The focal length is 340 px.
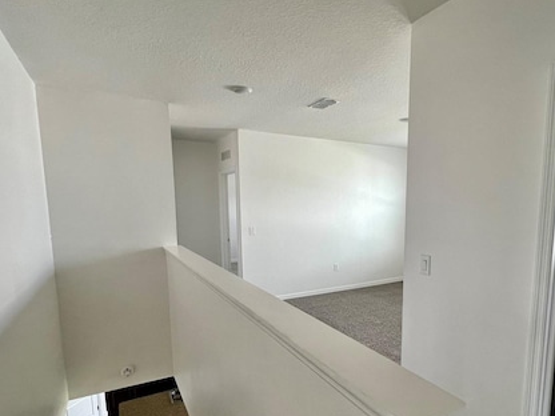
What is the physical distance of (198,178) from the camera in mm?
6374

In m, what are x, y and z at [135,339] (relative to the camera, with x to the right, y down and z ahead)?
(-1.43, 1.38, 3.65)

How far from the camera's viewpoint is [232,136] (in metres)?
5.32

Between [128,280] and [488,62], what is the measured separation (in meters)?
3.48

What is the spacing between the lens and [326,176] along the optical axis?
5.72 meters

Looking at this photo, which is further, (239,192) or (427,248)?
(239,192)

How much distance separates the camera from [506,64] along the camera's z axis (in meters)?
1.44

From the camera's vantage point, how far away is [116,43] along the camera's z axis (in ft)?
8.10

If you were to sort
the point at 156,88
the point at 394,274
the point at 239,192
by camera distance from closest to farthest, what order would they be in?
1. the point at 156,88
2. the point at 239,192
3. the point at 394,274

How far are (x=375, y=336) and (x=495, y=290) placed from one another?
2475 mm

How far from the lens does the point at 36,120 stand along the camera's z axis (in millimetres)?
3335

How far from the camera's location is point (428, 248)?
1.81m

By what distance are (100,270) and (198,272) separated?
1.73 m

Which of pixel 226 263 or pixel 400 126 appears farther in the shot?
pixel 226 263

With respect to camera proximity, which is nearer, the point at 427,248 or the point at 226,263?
the point at 427,248

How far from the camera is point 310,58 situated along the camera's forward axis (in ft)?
8.16

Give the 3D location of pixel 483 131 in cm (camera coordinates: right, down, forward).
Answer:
(98, -36, 153)

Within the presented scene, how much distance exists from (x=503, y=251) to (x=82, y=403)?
5991 millimetres

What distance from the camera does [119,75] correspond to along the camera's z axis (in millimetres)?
3038

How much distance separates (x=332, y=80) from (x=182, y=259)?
74.6 inches

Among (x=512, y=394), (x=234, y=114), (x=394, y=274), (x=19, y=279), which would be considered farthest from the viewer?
(x=394, y=274)

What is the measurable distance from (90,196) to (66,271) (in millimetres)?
720

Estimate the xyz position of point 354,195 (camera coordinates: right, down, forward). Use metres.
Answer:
(1.39, -0.19, 5.94)
